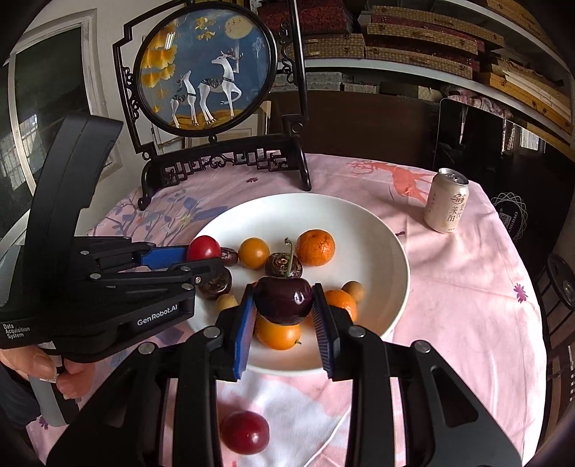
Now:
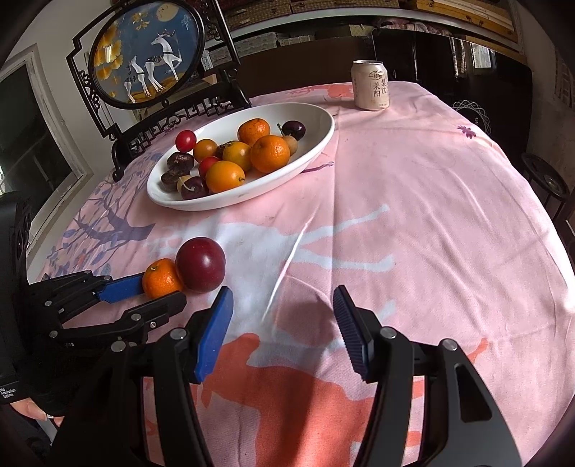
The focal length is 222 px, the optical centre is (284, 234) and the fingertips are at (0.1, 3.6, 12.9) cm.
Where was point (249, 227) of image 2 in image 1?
[294, 393]
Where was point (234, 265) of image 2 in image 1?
[274, 428]
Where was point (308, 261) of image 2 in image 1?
[344, 447]
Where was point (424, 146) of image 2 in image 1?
[480, 314]
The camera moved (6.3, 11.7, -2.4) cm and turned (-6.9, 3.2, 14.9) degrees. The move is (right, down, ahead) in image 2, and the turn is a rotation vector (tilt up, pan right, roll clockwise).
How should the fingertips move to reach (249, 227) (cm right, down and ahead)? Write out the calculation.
Match in image 1: (294, 393)
Lens distortion: too large to triangulate
Estimated depth ≈ 19.5 cm
Right of the camera = (x - centre x) * depth / focal length = (249 - 284) * 19.5 / 222 = -3.1 cm
Down from the camera = (y - centre y) * depth / focal length = (227 - 234) * 19.5 / 222 = -0.6 cm
From the fingertips = (right, down, depth) - fingertips = (-3.1, -0.6, 19.5) - (0.1, 3.6, 12.9) = (-3.2, -4.2, 6.6) cm
Is that point where the fingertips would close? no
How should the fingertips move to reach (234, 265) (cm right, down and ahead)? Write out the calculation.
Match in image 1: (274, 428)
Lens distortion: too large to triangulate
Estimated depth ≈ 16.9 cm
Right of the camera = (x - centre x) * depth / focal length = (234 - 284) * 16.9 / 222 = -3.8 cm
Down from the camera = (y - centre y) * depth / focal length = (265 - 234) * 16.9 / 222 = 2.4 cm
From the fingertips = (right, down, depth) - fingertips = (-3.8, 2.4, 16.9) - (0.1, 3.6, 12.9) = (-3.9, -1.2, 4.0) cm
Is that point where the fingertips would close? no
